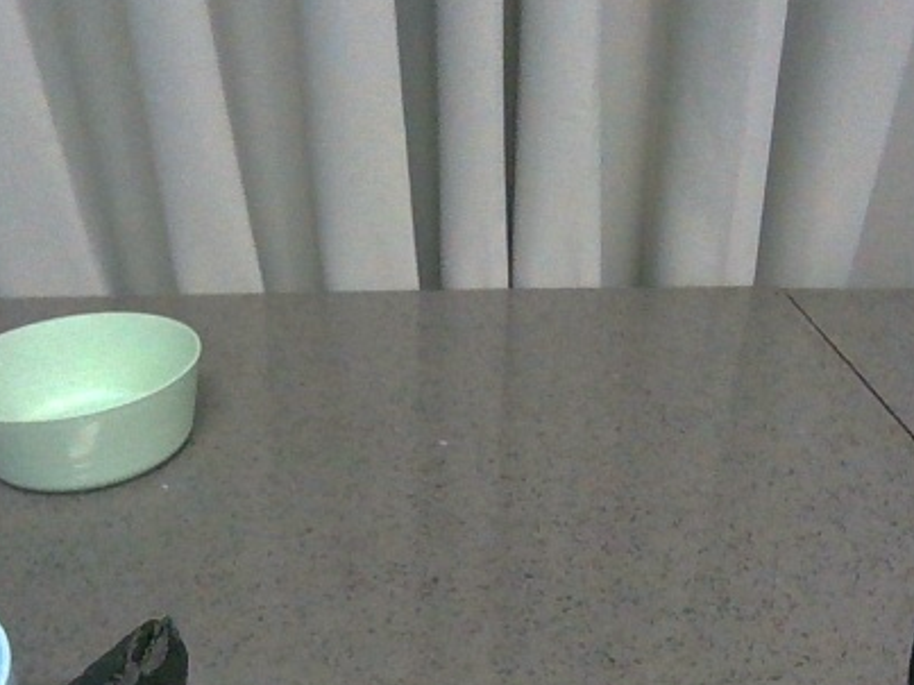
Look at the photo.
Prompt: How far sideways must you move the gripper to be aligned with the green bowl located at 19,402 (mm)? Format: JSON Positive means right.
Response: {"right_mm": -228}

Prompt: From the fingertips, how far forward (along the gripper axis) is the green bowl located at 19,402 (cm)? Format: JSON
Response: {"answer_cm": 32.6}

